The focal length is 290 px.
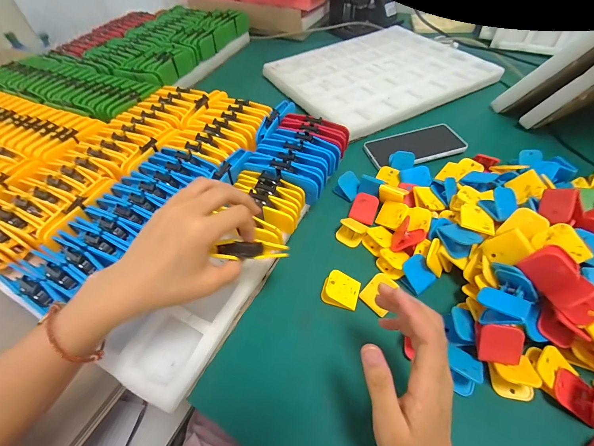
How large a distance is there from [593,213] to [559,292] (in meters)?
0.13

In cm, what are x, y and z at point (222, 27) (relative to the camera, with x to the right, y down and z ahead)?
(-19.7, -51.8, 77.2)

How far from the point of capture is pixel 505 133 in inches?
21.76

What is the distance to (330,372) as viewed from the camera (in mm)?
307

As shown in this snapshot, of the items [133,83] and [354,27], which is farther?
[354,27]

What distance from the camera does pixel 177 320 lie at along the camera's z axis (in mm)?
330

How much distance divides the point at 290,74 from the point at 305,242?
46.2cm

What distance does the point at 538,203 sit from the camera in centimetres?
35.7

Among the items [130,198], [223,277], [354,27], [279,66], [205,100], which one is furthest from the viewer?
[354,27]

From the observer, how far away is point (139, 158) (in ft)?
1.43

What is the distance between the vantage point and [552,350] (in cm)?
28.9

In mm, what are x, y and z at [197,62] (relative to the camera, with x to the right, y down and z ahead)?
(-248, -399, 724)

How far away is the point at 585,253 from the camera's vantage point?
0.29m

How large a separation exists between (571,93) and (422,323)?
50.6cm

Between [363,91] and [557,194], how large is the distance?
1.353 feet

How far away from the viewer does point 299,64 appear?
2.349 feet

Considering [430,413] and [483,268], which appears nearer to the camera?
[430,413]

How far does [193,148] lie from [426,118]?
0.45 meters

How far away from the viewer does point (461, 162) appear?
0.47 m

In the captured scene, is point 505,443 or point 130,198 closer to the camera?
point 505,443

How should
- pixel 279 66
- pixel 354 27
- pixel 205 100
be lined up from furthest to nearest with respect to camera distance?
pixel 354 27 > pixel 279 66 > pixel 205 100

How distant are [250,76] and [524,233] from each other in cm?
73.1

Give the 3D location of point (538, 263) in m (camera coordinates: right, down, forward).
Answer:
(0.237, 0.040, 0.287)
